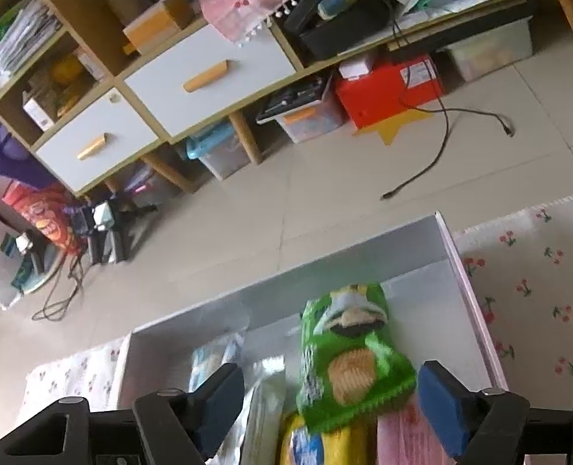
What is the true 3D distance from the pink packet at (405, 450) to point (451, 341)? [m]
About 0.080 m.

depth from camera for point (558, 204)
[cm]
About 26.2 cm.

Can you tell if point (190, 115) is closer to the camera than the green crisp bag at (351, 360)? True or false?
False.

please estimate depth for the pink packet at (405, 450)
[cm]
About 19.2 cm.

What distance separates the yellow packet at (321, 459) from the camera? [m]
About 0.211 m.

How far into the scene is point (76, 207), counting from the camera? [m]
About 1.320 m.

